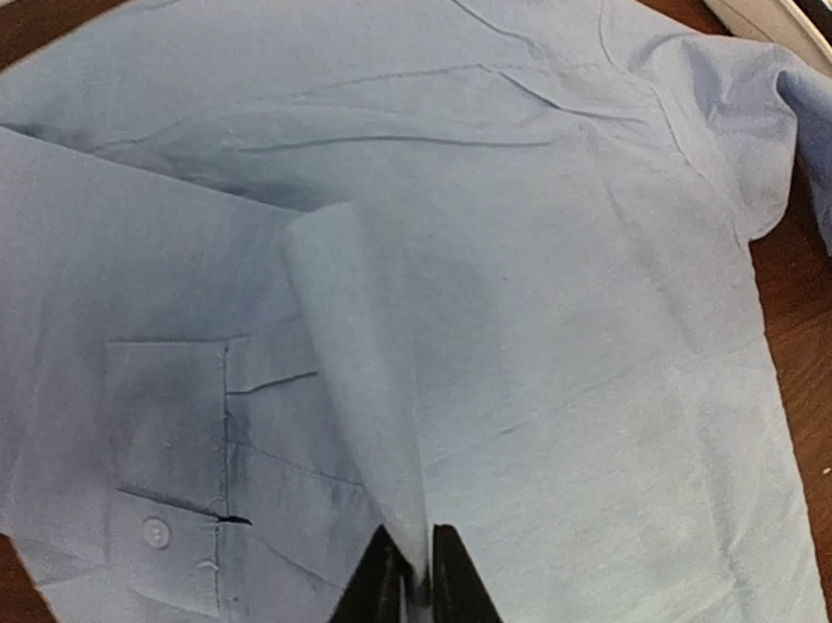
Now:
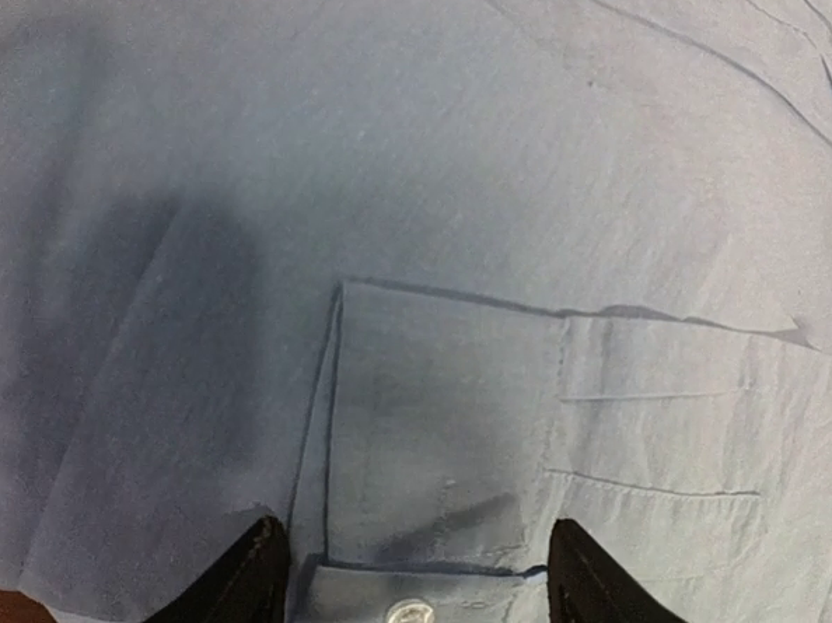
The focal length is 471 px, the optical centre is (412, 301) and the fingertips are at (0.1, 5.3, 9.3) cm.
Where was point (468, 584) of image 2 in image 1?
[189, 516]
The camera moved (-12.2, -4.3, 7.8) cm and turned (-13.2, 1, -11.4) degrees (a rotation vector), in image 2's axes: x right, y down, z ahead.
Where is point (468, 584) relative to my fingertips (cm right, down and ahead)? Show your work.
Same point in image 1: (189, 516)
Lens distortion: too large to triangulate
Depth ≈ 10.7 cm
Right of the camera ≈ 1.5 cm
Down from the camera ≈ 7.3 cm
Offset = (right, down, depth) - fingertips = (1.5, 7.3, 10.7) - (0.1, 5.3, 9.3) = (1.4, 2.0, 1.4) cm
Is that point where the fingertips would close? no
